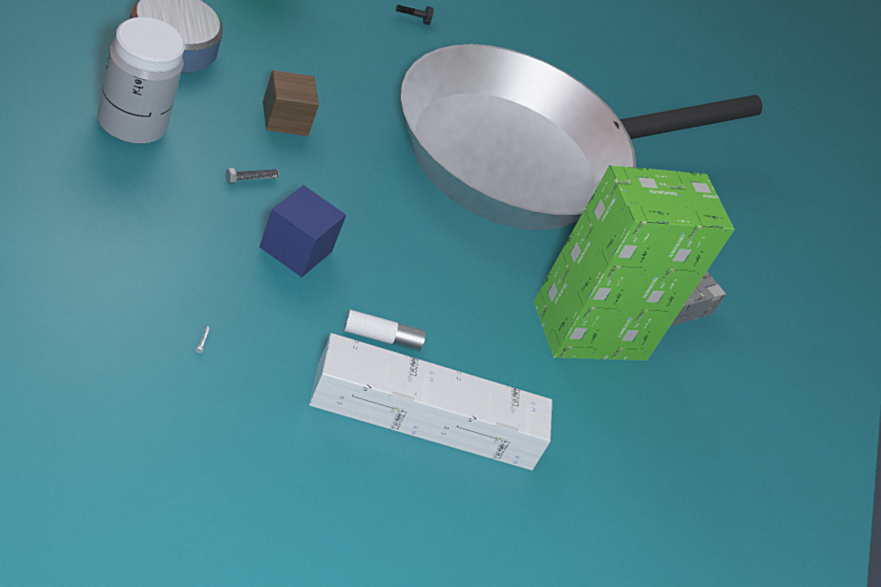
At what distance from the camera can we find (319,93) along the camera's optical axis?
1330 mm

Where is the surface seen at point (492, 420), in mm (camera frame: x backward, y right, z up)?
(-1061, 40, -97)

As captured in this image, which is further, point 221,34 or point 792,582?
point 221,34

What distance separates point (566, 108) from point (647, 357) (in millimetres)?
315

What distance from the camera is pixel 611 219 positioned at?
1.106 m

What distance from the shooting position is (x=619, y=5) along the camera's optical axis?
162.7 centimetres

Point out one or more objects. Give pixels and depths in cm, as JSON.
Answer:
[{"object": "bolt", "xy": [418, 13], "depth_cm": 145.6}, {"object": "pan", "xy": [526, 133], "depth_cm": 138.8}]

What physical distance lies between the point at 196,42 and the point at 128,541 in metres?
0.516

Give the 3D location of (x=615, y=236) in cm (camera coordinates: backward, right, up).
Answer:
(-110.0, 13.9, 4.6)

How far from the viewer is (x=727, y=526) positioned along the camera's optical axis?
112.1cm

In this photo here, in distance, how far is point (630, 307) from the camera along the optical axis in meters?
1.158

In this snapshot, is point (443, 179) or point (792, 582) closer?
point (792, 582)

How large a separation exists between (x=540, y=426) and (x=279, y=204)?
28.2cm

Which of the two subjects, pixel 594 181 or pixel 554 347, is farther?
pixel 594 181

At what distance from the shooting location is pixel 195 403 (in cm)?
103.1

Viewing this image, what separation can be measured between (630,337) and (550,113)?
321 millimetres

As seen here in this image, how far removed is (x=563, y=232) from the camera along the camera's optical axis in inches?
51.49

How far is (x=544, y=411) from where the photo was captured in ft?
3.561
